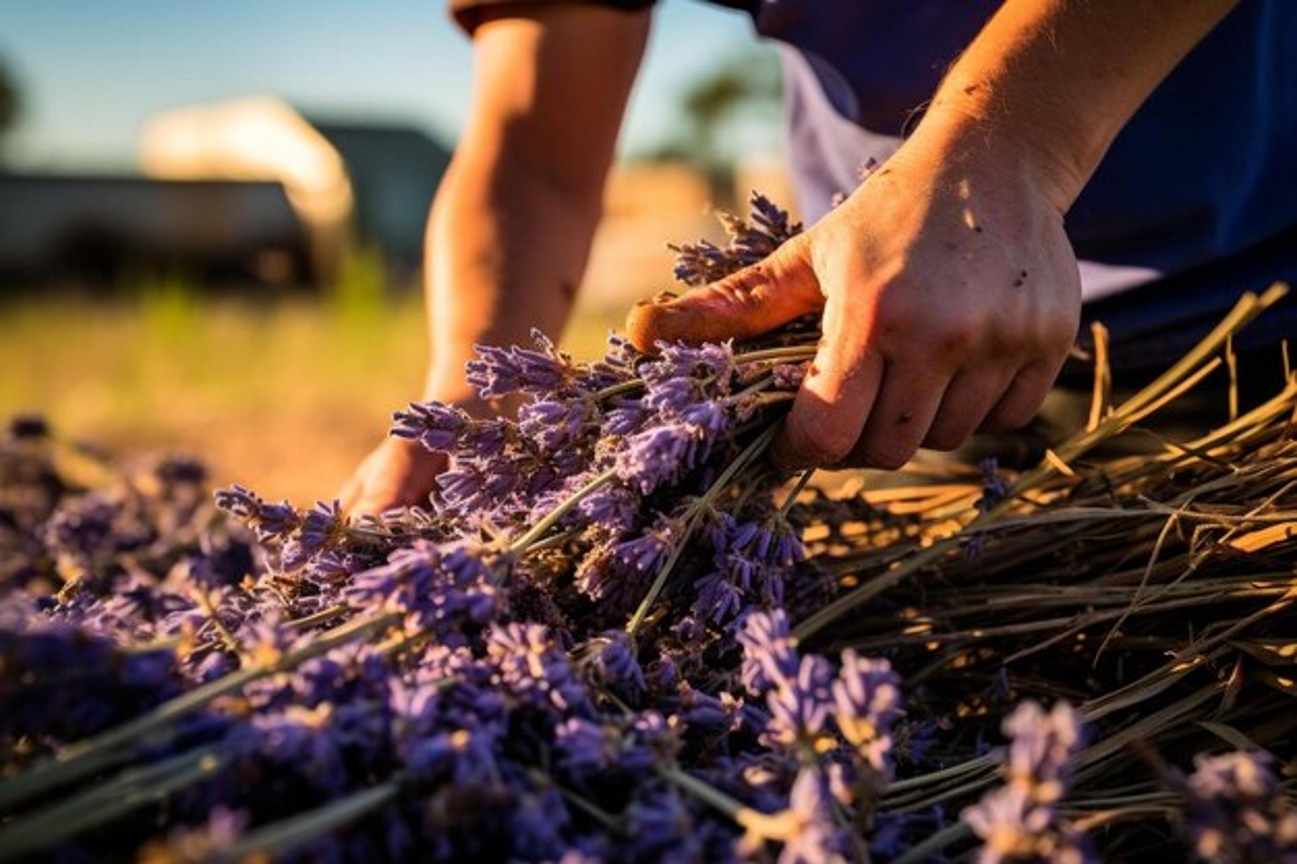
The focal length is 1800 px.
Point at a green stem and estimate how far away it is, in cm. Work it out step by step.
Position in the image: (1063, 454)
Edges: (798, 637), (1283, 293)
Apparent size = sqrt((1283 - 798)^2 + (637 - 293)^2) = 595 px
True size ≈ 22.0 cm
Depth = focal length * true size / apparent size = 1800 * 22.0 / 595 = 66.6 cm
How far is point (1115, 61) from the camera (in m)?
0.629
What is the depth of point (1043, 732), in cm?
46.1
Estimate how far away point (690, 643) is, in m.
0.589
